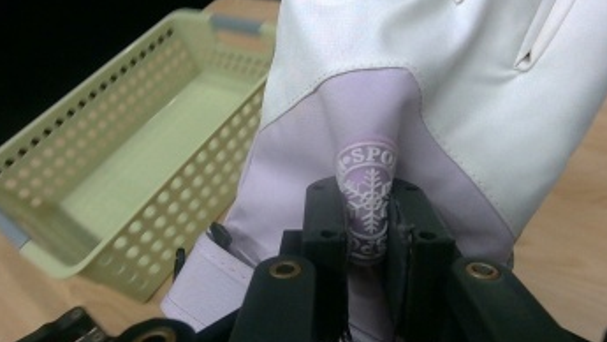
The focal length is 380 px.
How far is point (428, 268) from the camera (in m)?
0.074
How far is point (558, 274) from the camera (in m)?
0.267
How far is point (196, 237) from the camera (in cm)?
34.5
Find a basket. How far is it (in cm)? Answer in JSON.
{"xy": [102, 189], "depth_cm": 42.4}
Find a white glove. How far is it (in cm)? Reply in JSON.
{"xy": [438, 85], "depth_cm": 9.4}
